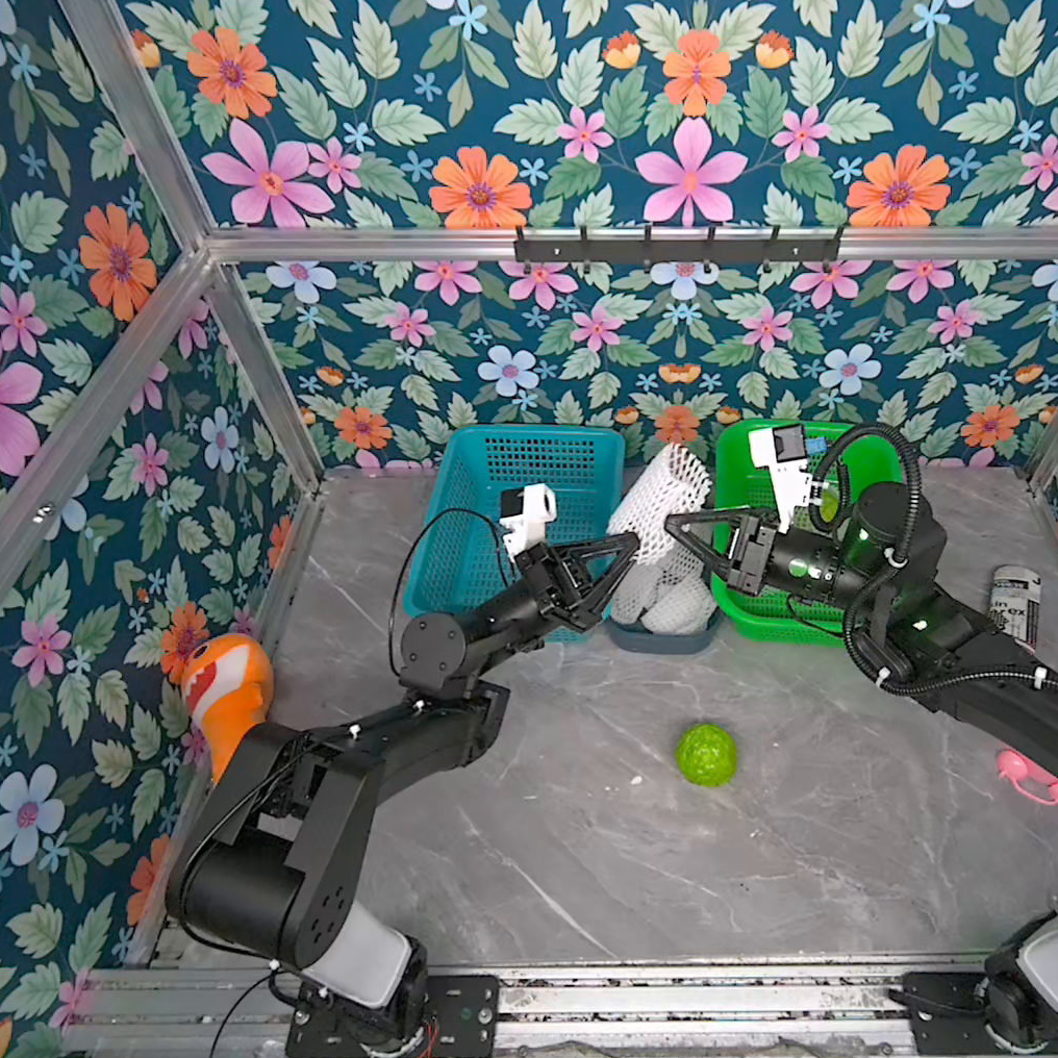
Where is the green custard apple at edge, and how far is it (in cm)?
(708, 755), 87.0 cm
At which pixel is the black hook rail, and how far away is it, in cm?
(821, 248), 93.6 cm
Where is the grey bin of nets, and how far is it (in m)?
(633, 639), 1.023 m
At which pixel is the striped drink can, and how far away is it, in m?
(1017, 588), 1.041 m
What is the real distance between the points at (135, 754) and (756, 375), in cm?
92.6
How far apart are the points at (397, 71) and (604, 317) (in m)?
0.37
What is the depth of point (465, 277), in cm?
100.2
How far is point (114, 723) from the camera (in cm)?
82.6
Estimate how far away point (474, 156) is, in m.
0.87
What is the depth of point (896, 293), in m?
1.02
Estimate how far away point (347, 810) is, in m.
0.46
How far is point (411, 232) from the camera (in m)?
0.95
